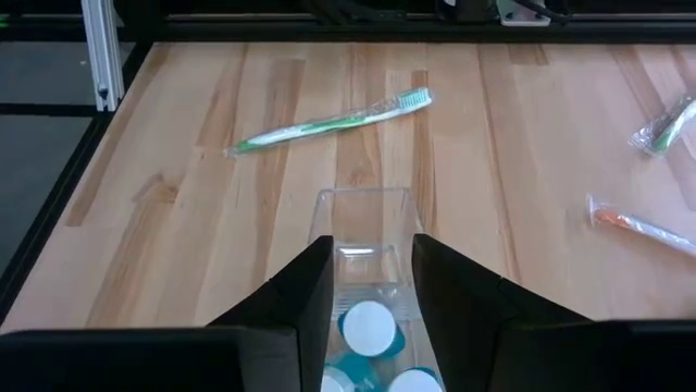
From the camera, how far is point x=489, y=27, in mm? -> 373 mm
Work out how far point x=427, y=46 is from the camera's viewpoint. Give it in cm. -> 38.9 cm
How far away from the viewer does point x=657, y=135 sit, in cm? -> 31.2 cm
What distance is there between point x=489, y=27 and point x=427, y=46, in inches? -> 2.6 in
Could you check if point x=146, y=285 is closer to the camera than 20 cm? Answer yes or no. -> no
